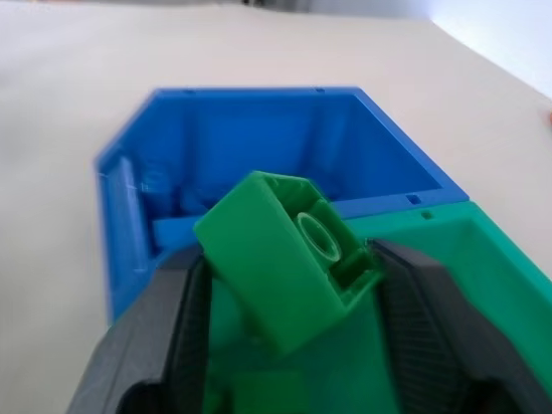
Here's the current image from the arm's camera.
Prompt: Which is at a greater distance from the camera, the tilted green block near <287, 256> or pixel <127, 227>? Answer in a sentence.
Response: Pixel <127, 227> is further away.

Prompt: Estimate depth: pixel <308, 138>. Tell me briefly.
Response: 10.9 inches, roughly.

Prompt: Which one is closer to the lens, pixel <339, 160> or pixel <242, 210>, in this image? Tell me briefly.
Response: Closer: pixel <242, 210>

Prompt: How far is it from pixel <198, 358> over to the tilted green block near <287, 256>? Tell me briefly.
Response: ~1.0 inches

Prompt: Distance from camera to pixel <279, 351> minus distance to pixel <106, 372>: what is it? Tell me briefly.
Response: Something like 1.0 inches.

